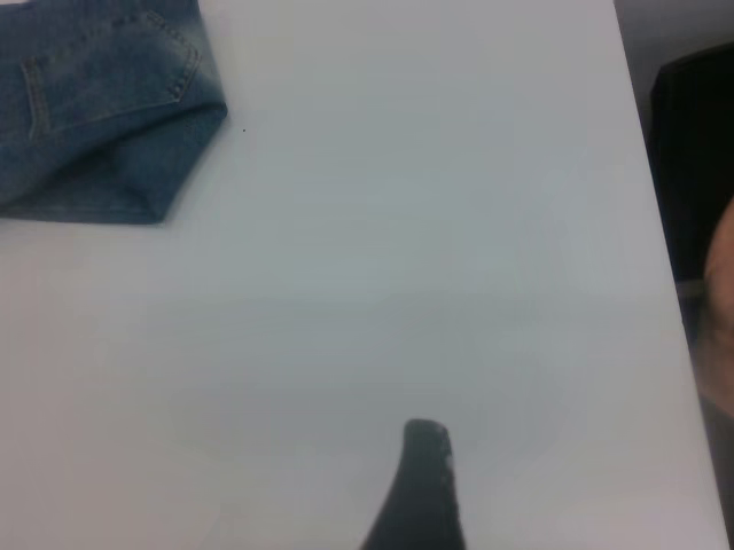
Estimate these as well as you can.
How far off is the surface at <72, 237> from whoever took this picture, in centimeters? I'd say 52.6 cm.
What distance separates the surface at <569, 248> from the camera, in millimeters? About 506 mm.
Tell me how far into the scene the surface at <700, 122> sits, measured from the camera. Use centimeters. I'd estimate 74.6 cm.
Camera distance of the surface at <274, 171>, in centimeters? Estimated at 55.0 cm.
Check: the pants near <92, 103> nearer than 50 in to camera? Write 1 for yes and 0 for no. 1
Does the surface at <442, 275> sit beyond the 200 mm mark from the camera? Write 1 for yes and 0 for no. 1
